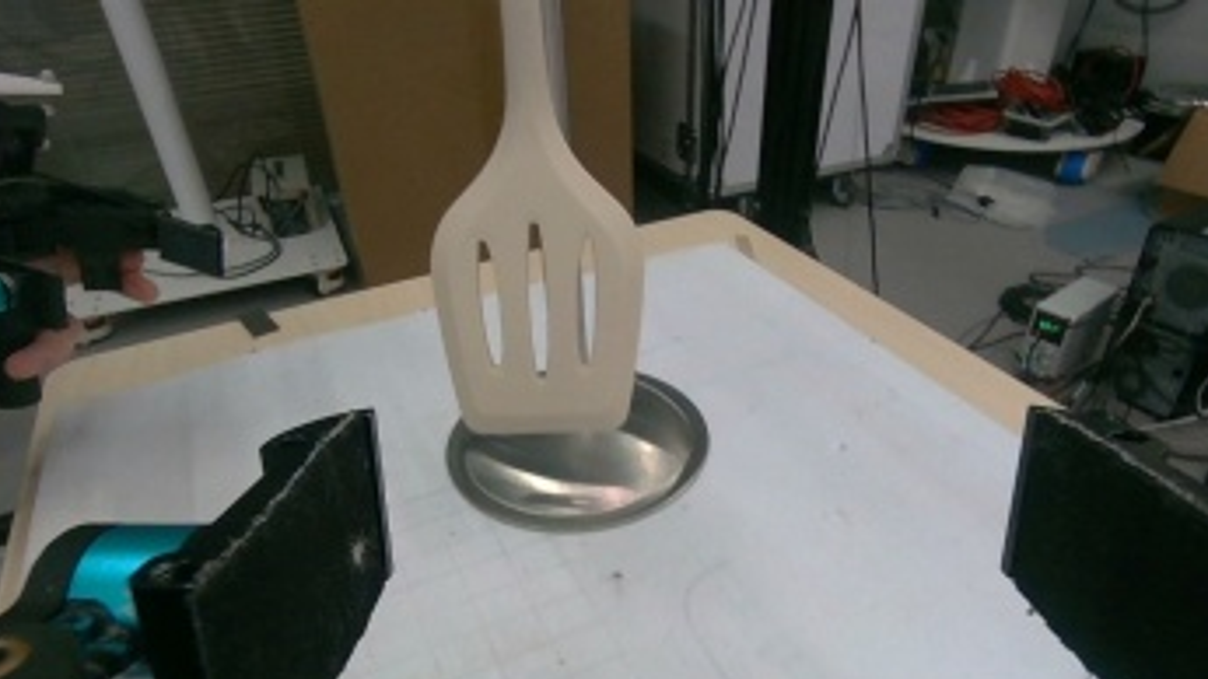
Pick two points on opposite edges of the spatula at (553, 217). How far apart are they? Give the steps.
True size ≈ 7.0 cm
Edges: (442, 217), (628, 217)
Size in pixels = 628 − 442 = 186 px
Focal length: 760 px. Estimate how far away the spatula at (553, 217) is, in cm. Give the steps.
Distance = focal length × true size ÷ size in pixels = 760 × 7.0 ÷ 186 = 28.6 cm
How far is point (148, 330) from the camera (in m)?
1.83
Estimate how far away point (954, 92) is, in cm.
262.4
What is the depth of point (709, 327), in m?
0.54
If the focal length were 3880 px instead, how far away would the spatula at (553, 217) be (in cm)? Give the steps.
Distance = focal length × true size ÷ size in pixels = 3880 × 7.0 ÷ 186 = 146.0 cm
